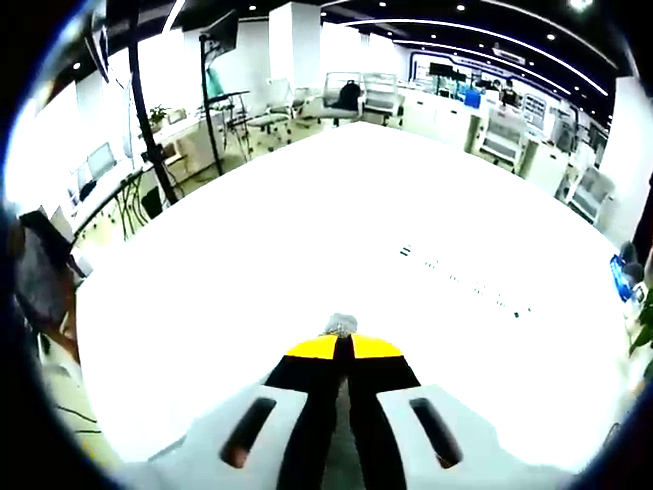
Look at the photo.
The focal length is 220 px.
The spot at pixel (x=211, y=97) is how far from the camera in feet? Close to 3.7 feet.
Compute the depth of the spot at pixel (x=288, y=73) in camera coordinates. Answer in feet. 9.8 feet, roughly.
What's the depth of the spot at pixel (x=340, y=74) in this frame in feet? Close to 7.0 feet.
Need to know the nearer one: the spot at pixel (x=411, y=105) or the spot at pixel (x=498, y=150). the spot at pixel (x=498, y=150)
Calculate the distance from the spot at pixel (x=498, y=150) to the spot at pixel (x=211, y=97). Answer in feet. roughly 8.5 feet
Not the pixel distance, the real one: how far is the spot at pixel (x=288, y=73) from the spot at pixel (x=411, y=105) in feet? They're about 8.1 feet apart.
